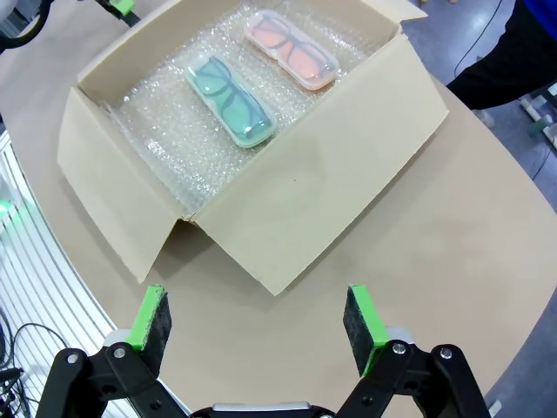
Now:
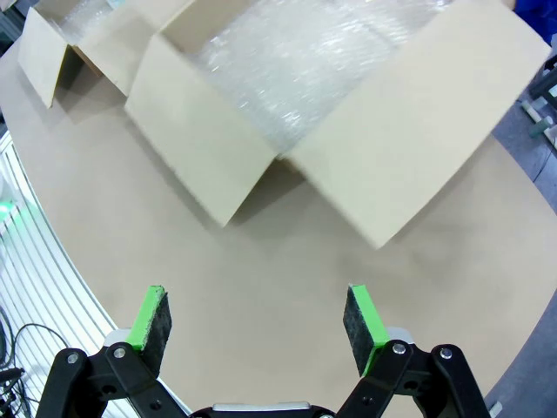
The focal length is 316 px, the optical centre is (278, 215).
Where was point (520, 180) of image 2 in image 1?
[520, 179]
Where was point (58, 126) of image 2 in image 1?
[57, 126]
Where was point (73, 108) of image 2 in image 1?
hidden
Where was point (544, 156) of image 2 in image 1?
[543, 154]
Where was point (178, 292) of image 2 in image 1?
[177, 291]
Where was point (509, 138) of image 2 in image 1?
[508, 136]
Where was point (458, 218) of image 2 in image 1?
[457, 216]
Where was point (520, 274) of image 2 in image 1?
[520, 273]
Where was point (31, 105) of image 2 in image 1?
[30, 105]
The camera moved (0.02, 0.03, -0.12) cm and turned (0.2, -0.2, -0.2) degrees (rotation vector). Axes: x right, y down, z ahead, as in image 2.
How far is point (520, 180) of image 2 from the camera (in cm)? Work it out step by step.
In image 1: (520, 179)
Lens distortion: too large to triangulate
Depth ≈ 39.3 cm
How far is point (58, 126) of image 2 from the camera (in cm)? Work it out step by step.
In image 1: (57, 126)
Lens distortion: too large to triangulate
Depth ≈ 43.7 cm
